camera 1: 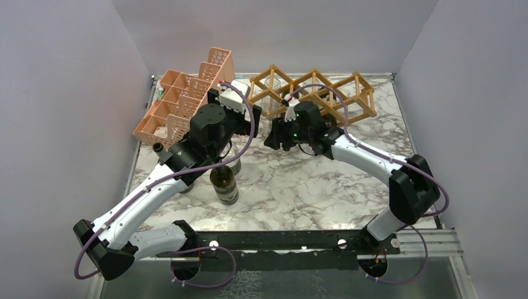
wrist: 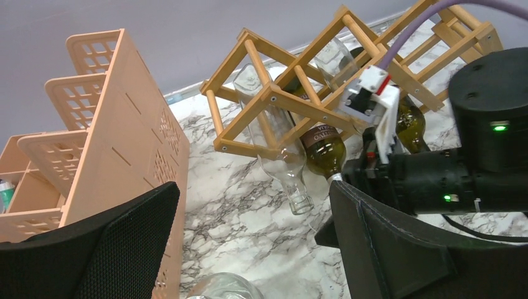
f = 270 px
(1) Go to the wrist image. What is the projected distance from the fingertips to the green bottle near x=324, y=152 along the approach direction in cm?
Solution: approx. 19.5 cm
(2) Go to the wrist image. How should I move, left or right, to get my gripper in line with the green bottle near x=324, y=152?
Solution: right
